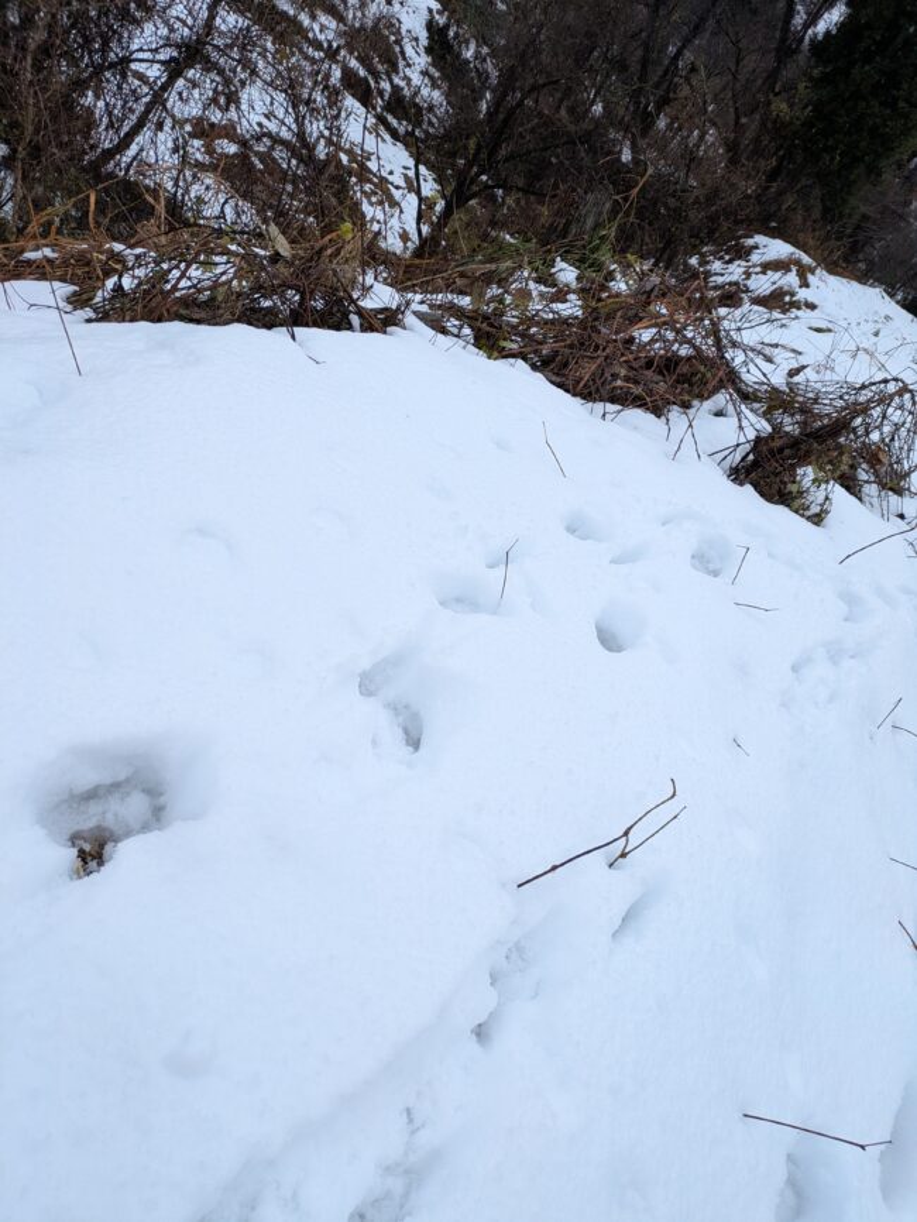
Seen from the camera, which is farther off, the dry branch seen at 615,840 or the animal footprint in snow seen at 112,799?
dry branch
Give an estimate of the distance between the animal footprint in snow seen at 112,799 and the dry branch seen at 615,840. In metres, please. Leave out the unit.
0.729
